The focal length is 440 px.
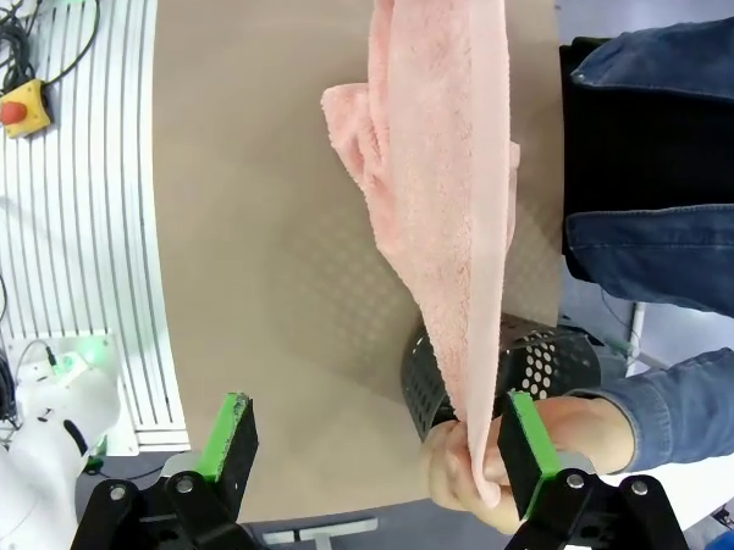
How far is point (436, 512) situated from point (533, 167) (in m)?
1.742

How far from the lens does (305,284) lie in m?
0.584

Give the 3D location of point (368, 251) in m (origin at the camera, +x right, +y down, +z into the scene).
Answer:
(0.002, -0.031, 0.594)

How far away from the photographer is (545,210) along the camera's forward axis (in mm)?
643

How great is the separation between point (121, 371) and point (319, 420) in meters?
0.369

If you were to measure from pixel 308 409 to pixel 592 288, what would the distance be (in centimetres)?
160.6

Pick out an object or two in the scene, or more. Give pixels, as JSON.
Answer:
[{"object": "towel", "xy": [452, 207]}]

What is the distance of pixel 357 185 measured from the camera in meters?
0.574

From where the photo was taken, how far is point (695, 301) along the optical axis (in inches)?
17.13

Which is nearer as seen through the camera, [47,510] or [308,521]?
[47,510]

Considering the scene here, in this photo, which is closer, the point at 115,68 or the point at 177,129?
the point at 177,129

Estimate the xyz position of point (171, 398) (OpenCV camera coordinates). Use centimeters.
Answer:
(-34.9, 21.9, 71.3)

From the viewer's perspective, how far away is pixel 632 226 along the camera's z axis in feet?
1.624

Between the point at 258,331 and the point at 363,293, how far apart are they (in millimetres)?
153

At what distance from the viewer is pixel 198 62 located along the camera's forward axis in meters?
0.496

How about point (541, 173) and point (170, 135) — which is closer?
point (170, 135)

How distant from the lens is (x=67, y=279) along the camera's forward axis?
0.634 m

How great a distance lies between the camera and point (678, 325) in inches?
77.26
